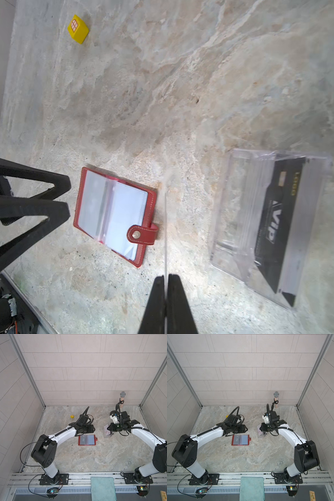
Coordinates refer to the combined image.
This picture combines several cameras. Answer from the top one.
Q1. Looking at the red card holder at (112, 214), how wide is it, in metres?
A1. 0.102 metres.

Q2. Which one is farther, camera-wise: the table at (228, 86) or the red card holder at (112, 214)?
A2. The red card holder.

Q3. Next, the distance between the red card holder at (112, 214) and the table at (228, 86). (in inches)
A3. 8.9 inches.

